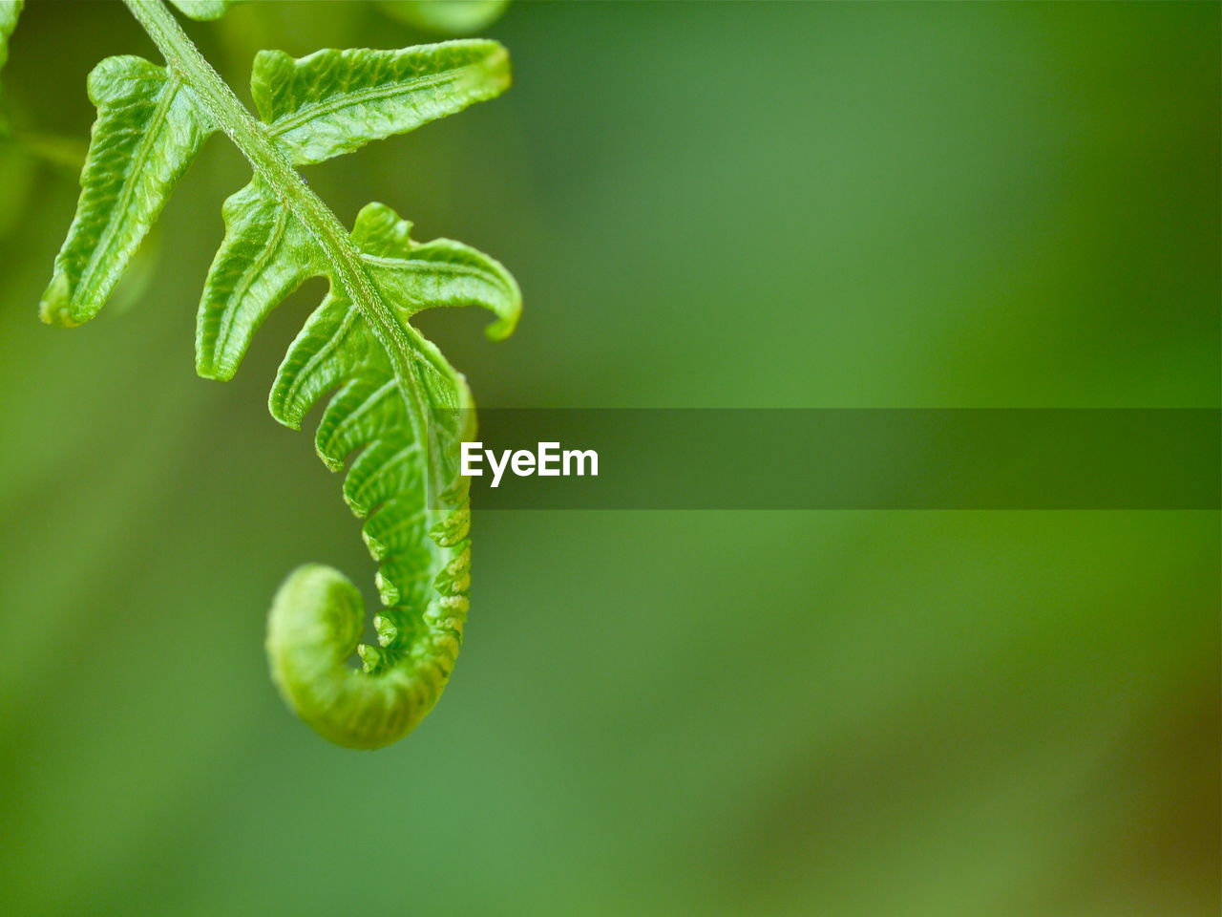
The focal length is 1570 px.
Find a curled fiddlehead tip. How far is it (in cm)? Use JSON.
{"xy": [328, 671], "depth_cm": 7.6}
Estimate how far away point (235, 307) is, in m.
0.088
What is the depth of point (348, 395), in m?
0.087
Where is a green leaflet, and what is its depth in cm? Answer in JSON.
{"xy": [122, 179], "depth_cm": 8.7}
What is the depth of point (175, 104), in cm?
8.8
